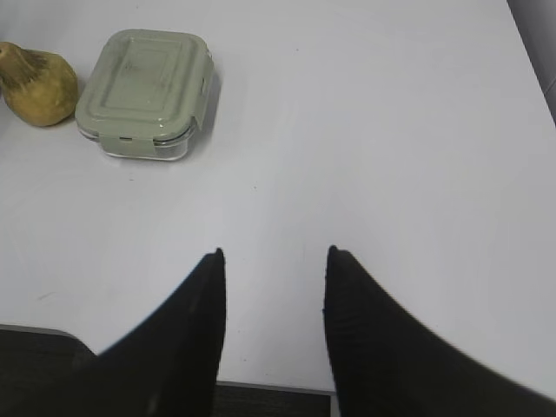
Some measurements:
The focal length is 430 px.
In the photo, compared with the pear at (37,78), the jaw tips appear lower.
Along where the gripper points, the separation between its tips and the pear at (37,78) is 30cm.
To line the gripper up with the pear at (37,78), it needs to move 21cm left.
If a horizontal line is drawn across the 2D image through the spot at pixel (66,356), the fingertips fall above it.
